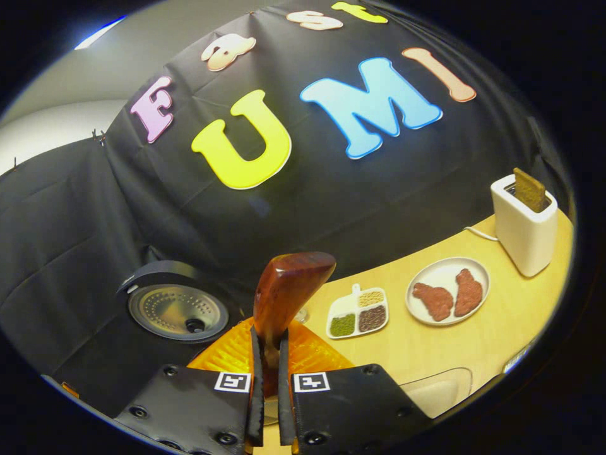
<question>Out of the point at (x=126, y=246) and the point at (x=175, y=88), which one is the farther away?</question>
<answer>Looks like the point at (x=126, y=246).</answer>
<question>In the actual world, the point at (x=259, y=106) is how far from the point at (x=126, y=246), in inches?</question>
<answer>Just about 33.8 inches.</answer>
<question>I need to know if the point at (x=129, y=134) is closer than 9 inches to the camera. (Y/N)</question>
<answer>N.</answer>
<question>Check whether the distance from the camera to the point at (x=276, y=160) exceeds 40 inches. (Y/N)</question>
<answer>N.</answer>
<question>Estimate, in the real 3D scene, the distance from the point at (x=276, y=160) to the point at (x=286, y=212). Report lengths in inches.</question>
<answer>~7.5 inches</answer>
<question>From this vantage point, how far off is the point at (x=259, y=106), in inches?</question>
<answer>Around 20.9 inches.</answer>
